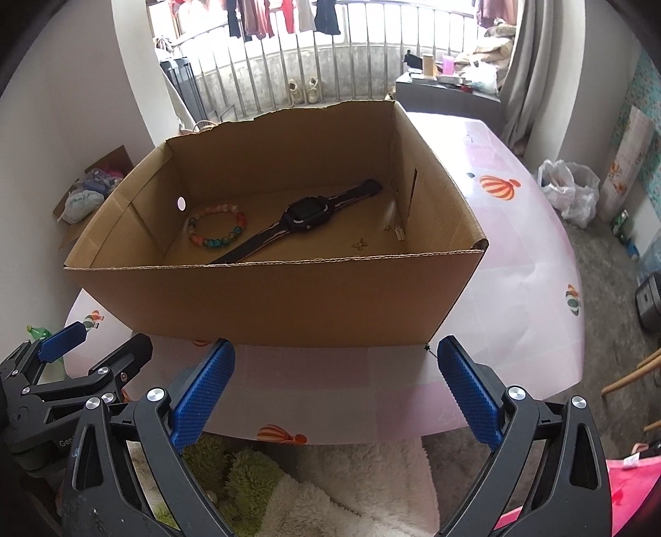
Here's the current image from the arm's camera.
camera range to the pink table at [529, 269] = 23.3 centimeters
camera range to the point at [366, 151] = 28.9 centimeters
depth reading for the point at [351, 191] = 30.9 centimeters
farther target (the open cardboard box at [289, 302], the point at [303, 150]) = The point at [303, 150]
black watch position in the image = [306, 215]
